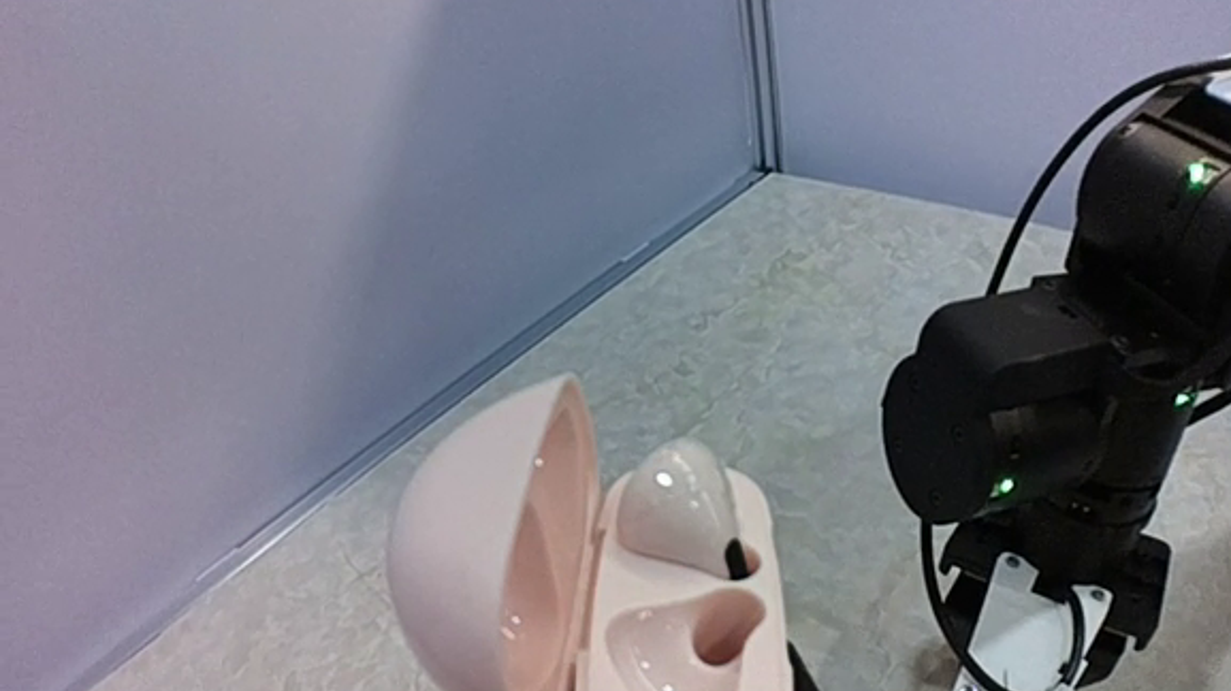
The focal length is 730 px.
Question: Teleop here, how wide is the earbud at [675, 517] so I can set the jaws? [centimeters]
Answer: ~1.3cm

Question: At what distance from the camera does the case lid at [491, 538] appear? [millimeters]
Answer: ~59mm

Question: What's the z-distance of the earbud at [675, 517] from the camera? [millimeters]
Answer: ~77mm

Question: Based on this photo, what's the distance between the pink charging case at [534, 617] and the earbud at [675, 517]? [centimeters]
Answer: ~2.0cm

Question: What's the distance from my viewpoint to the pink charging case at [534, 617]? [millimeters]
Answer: ~65mm

